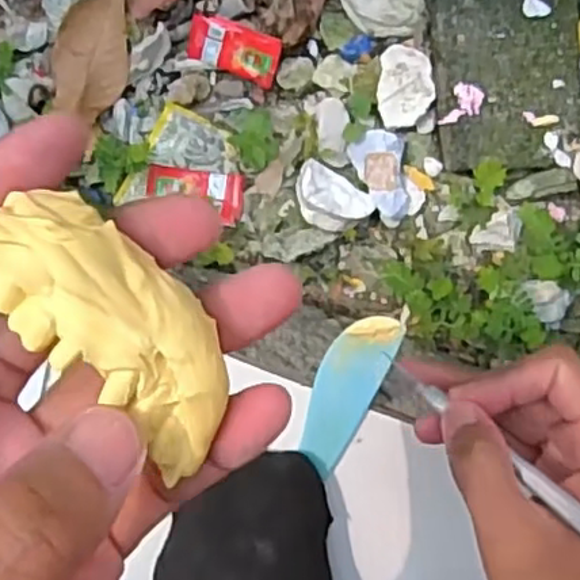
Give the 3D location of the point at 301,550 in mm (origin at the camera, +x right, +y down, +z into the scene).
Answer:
(5, 124, 414)

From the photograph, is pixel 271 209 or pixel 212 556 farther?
pixel 271 209

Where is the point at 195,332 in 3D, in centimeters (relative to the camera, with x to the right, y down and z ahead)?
(-1.8, 0.8, 16.1)

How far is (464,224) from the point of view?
515 millimetres

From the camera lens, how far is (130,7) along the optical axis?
528mm

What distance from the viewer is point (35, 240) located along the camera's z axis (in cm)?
15.0

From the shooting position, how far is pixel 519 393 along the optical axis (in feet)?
1.053

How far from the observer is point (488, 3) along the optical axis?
0.474m

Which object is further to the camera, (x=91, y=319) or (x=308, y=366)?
(x=308, y=366)

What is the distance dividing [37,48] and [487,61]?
12.09 inches

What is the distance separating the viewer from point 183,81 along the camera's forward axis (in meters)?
0.540

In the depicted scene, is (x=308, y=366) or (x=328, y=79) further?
(x=328, y=79)

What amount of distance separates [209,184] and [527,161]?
0.205 metres

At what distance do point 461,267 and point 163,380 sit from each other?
1.272 ft

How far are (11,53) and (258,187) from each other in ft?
0.655

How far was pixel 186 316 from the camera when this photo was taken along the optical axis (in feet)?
0.526

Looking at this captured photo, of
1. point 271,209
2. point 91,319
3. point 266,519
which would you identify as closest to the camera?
point 91,319

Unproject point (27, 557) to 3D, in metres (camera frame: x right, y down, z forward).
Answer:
(-0.043, 0.043, 0.138)

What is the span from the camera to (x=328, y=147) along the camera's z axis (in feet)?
1.718

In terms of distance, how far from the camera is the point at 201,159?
55.3 centimetres

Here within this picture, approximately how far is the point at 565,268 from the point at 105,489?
0.367 metres

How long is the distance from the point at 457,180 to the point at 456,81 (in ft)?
0.213

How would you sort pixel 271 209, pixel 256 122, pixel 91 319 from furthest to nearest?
pixel 271 209 → pixel 256 122 → pixel 91 319
